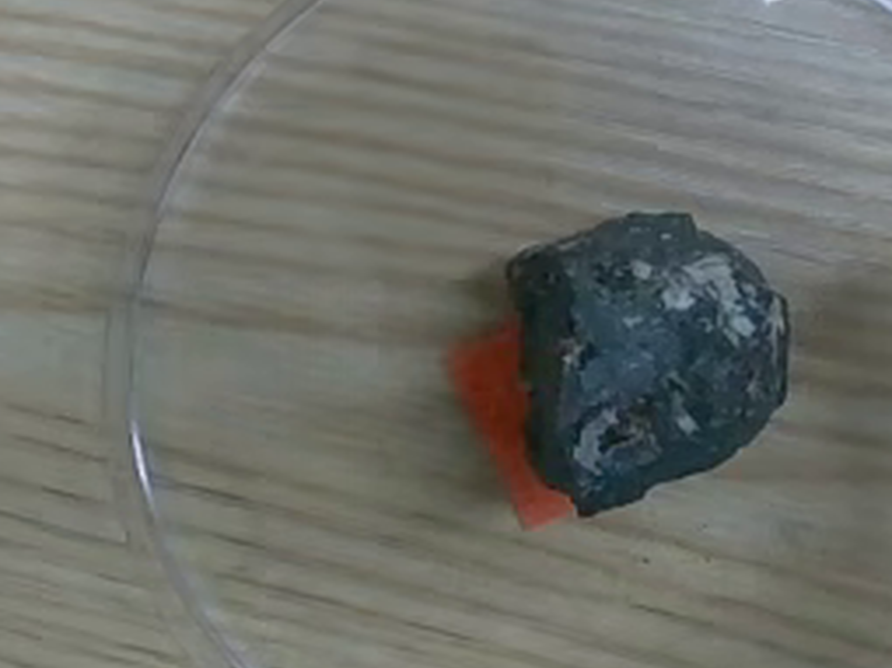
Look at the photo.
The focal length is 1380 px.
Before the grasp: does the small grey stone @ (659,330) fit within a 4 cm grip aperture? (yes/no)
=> yes
